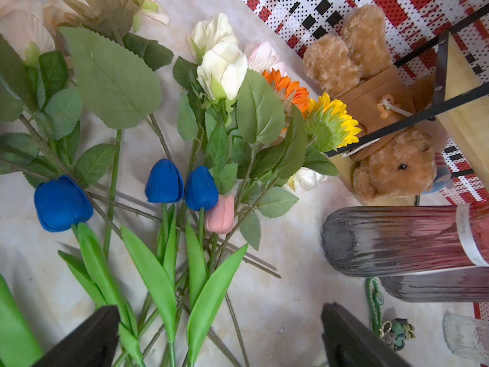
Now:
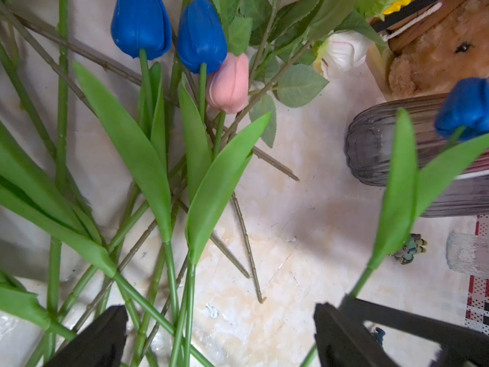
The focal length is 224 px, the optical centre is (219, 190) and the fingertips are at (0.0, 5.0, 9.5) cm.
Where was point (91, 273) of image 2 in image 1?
out of view
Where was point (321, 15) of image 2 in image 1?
[284, 162]
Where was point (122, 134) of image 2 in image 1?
[144, 265]
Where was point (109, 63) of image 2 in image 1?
[140, 209]
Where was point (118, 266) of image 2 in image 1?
[142, 356]
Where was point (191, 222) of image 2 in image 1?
[191, 326]
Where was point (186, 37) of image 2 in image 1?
[190, 195]
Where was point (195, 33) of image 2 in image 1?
[196, 192]
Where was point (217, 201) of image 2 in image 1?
[211, 308]
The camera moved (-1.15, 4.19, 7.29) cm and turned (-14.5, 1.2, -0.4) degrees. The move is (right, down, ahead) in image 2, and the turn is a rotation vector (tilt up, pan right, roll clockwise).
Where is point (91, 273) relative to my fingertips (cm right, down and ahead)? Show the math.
Same point in image 1: out of view, so can't triangulate
Estimated depth ≈ 14.9 cm
Right of the camera ≈ -8.5 cm
Down from the camera ≈ 5.2 cm
From the fingertips = (right, down, depth) - fingertips = (-8.5, 5.2, 14.9) - (0.0, 5.0, 9.5) = (-8.5, 0.2, 5.4) cm
Would the fingertips close on that exact spot? no
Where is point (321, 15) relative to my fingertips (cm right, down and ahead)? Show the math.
Same point in image 1: (284, 162)
Lens distortion: small, but non-square pixels can throw off triangulation
Estimated depth ≈ 19.6 cm
Right of the camera ≈ 9.0 cm
Down from the camera ≈ -14.4 cm
From the fingertips = (right, down, depth) - fingertips = (9.0, -14.4, 19.6) - (0.0, 5.0, 9.5) = (9.0, -19.4, 10.1) cm
Would the fingertips close on that exact spot? no
